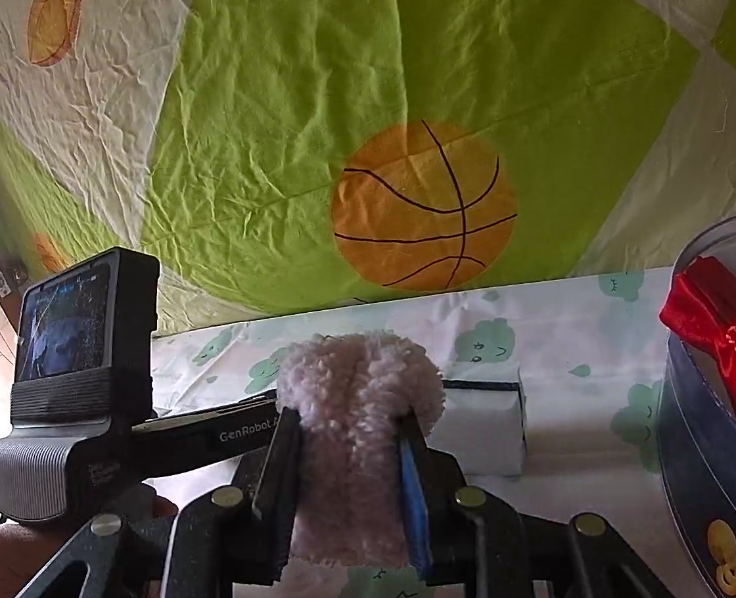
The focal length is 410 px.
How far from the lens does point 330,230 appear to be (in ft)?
1.081

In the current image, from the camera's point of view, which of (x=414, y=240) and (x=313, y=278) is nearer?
(x=414, y=240)

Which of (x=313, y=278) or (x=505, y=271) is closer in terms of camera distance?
(x=505, y=271)

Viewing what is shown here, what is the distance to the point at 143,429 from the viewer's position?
0.433 feet

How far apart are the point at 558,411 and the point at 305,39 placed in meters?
0.291

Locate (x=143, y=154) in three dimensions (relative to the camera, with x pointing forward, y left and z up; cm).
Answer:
(33.4, 21.7, 14.5)

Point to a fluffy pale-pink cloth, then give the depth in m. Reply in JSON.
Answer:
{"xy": [359, 407], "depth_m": 0.110}

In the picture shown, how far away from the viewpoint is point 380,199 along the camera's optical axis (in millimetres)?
300

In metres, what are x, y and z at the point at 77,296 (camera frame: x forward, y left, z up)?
(0.144, 0.126, 0.002)

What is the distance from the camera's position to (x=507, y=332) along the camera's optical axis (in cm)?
28.5

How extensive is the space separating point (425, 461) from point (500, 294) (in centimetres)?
25.4

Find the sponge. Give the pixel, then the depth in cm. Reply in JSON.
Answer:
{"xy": [483, 420], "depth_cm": 16.0}

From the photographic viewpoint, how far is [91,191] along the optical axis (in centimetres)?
38.3

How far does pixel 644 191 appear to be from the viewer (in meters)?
0.252

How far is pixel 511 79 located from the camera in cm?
22.4

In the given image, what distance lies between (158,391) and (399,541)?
0.376 metres

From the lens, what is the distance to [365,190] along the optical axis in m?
0.300

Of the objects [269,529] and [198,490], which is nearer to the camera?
[269,529]

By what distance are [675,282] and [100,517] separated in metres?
0.180
